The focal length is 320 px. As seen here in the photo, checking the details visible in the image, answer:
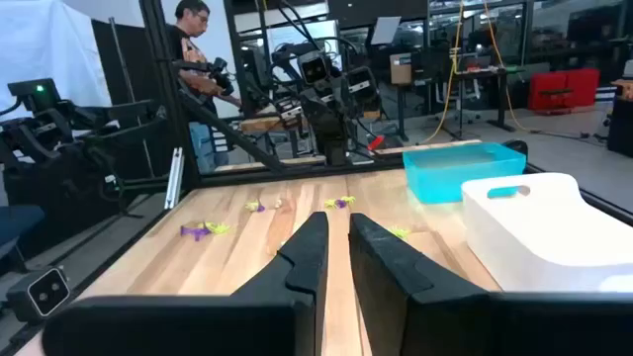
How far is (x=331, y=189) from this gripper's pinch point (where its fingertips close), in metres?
0.570

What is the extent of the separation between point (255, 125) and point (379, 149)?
3.426ft

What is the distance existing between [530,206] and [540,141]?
3753 millimetres

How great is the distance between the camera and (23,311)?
0.354 m

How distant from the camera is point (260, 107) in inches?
70.91

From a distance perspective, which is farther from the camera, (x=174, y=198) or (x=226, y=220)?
(x=174, y=198)

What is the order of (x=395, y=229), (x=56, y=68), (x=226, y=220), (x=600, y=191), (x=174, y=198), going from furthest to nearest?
(x=600, y=191)
(x=56, y=68)
(x=174, y=198)
(x=226, y=220)
(x=395, y=229)

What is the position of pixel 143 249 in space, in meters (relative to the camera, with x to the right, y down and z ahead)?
(-0.277, 0.119, 0.520)

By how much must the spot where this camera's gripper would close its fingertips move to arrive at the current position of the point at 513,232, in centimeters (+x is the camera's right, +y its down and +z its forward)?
(17.5, 3.4, 18.9)

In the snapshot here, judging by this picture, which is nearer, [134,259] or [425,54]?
[134,259]

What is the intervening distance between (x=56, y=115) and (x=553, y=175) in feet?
2.912

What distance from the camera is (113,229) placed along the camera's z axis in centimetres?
278.6

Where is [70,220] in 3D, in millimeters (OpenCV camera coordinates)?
(-2039, 367, 2663)

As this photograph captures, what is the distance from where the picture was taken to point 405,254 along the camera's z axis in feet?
0.246

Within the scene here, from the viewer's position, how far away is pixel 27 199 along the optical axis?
2.279 m

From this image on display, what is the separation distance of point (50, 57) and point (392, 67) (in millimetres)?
2559

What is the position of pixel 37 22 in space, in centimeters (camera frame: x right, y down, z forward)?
(-121.1, -67.2, 139.1)

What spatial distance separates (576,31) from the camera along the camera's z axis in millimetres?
3805

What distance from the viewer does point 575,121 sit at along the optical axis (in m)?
3.906

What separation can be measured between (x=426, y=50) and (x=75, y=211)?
11.694 feet

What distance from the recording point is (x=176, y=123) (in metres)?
0.727

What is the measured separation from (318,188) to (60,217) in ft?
9.164

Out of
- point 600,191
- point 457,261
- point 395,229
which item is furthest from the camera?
point 600,191

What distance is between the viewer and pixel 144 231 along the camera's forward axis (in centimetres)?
58.6

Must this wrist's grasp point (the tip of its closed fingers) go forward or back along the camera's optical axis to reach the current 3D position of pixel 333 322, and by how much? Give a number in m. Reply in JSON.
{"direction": "forward", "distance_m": 0.217}

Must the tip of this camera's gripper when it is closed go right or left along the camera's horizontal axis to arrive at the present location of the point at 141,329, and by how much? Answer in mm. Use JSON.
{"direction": "left", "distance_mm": 29}

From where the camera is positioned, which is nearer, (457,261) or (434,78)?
(457,261)
